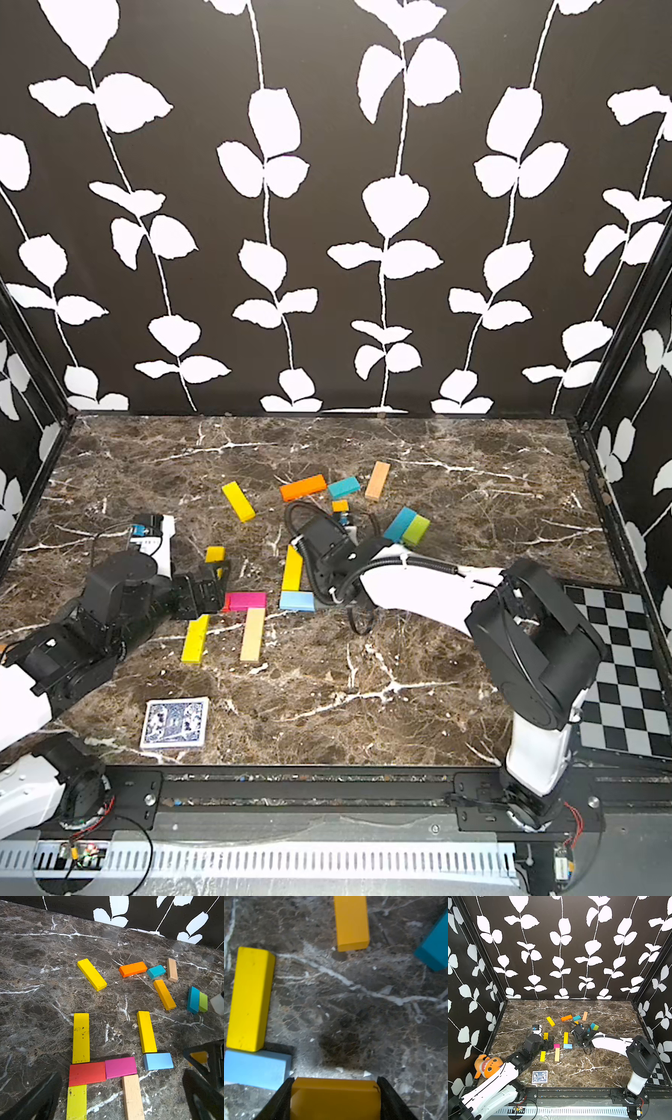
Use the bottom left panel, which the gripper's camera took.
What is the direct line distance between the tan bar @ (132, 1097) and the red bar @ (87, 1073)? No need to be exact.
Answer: 9 centimeters
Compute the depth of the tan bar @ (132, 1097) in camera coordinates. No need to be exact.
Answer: 22 centimeters
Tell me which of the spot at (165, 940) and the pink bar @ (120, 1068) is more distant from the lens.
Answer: the spot at (165, 940)
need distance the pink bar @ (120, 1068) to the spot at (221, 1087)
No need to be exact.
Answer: 16 centimeters
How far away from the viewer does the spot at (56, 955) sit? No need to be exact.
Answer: 34 centimeters
